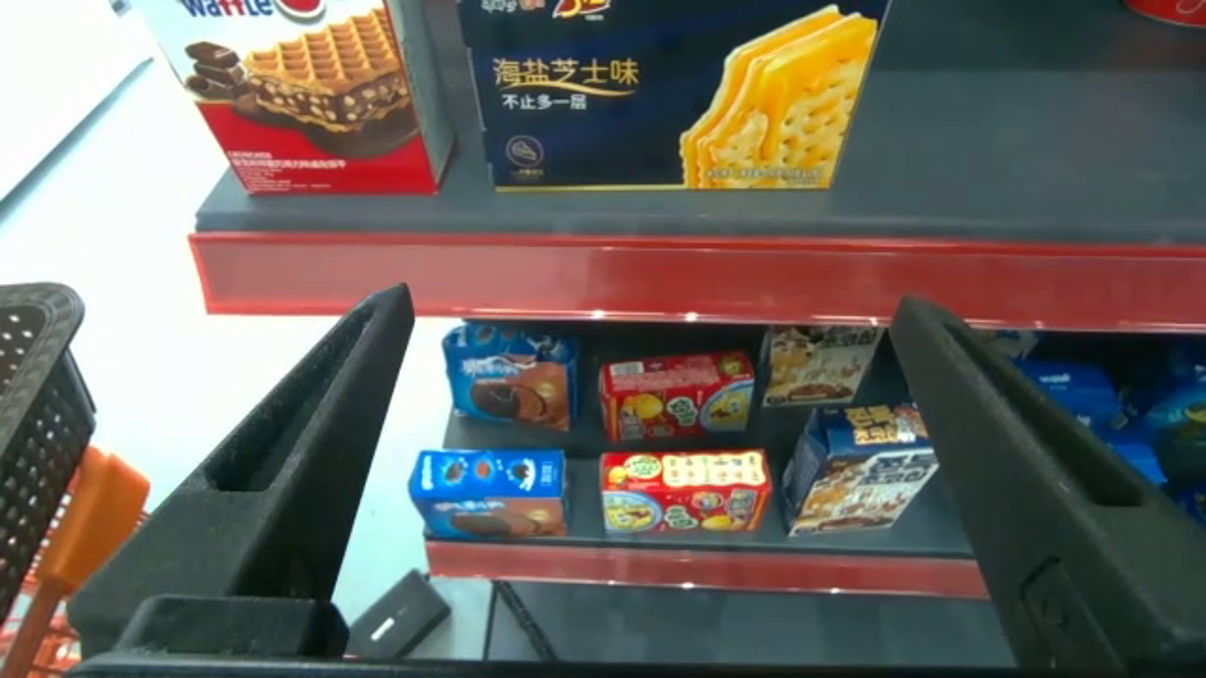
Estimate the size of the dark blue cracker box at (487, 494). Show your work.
True size ≈ 12.5 cm
Endpoints: (411, 494), (564, 494)
Size in pixels = 564 - 411 = 153 px
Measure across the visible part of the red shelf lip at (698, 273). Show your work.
True size ≈ 3.7 cm
Endpoints: (697, 318), (699, 237)
Size in pixels = √((699 - 697)² + (318 - 237)²) = 81 px
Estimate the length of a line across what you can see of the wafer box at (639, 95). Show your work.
True size ≈ 14.9 cm
Endpoints: (479, 95), (858, 95)
Size in pixels = 858 - 479 = 379 px
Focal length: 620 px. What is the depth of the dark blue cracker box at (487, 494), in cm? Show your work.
Distance = focal length · true size / size in pixels = 620 · 12.5 / 153 = 50.7 cm
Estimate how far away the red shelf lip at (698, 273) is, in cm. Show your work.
Distance = focal length · true size / size in pixels = 620 · 3.7 / 81 = 28.3 cm
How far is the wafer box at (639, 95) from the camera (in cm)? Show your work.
Distance = focal length · true size / size in pixels = 620 · 14.9 / 379 = 24.4 cm
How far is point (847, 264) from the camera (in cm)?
26.5
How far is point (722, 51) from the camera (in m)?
0.228
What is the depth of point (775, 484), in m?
0.582
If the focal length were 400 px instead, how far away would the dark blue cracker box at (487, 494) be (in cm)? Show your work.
Distance = focal length · true size / size in pixels = 400 · 12.5 / 153 = 32.7 cm
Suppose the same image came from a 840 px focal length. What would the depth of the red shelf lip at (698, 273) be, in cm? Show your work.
Distance = focal length · true size / size in pixels = 840 · 3.7 / 81 = 38.4 cm
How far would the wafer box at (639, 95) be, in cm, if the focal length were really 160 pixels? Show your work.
Distance = focal length · true size / size in pixels = 160 · 14.9 / 379 = 6.3 cm
